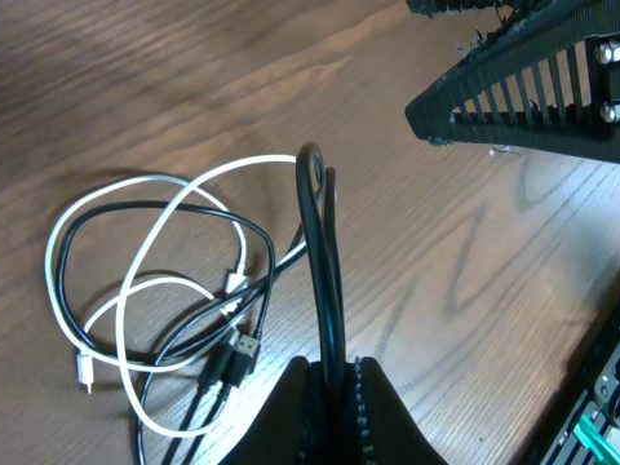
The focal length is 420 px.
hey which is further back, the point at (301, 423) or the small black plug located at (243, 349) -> Looking at the point at (301, 423) and the small black plug located at (243, 349), the one further back is the small black plug located at (243, 349).
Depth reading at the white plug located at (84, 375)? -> In this image, the depth of the white plug located at (84, 375) is roughly 262 mm.
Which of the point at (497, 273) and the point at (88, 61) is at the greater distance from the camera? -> Ranking the point at (497, 273) and the point at (88, 61) by depth, the farther comes out as the point at (497, 273).
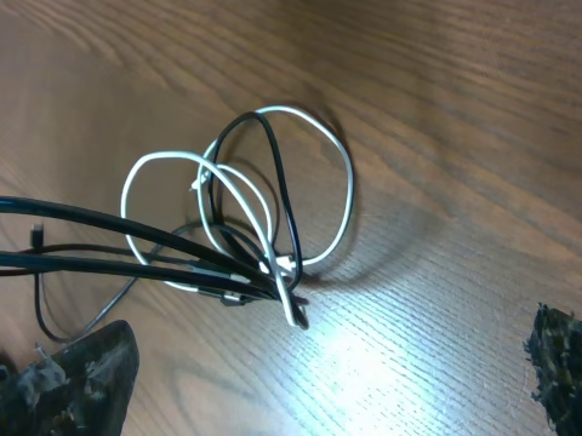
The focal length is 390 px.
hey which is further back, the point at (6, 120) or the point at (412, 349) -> Looking at the point at (6, 120) and the point at (412, 349), the one further back is the point at (6, 120).
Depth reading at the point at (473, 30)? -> In this image, the depth of the point at (473, 30) is roughly 224 mm.
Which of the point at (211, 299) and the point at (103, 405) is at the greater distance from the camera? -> Ranking the point at (211, 299) and the point at (103, 405) by depth, the farther comes out as the point at (211, 299).
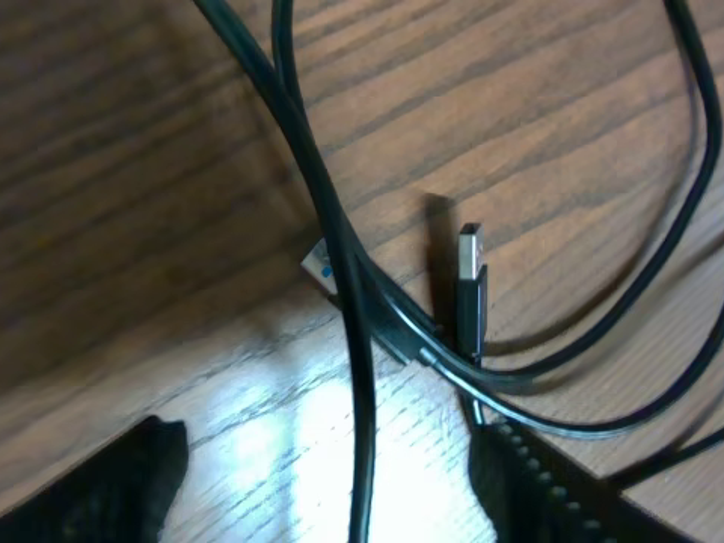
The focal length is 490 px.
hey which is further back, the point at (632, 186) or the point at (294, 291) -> Looking at the point at (632, 186) and the point at (294, 291), the one further back is the point at (632, 186).
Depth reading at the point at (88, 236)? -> In this image, the depth of the point at (88, 236) is roughly 106 mm.
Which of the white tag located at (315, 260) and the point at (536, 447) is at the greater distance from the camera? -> Ranking the white tag located at (315, 260) and the point at (536, 447) by depth, the farther comes out as the white tag located at (315, 260).
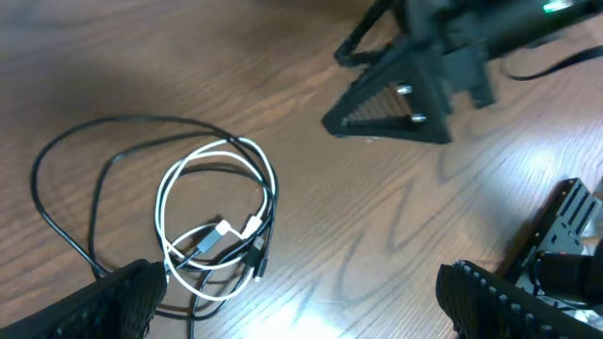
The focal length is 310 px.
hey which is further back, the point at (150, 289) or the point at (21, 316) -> Looking at the point at (150, 289) and the point at (21, 316), the one further back is the point at (21, 316).
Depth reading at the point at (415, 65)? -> In this image, the depth of the point at (415, 65) is roughly 154 mm.
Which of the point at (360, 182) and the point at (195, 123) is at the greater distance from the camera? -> Ranking the point at (360, 182) and the point at (195, 123) by depth, the farther comes out as the point at (360, 182).
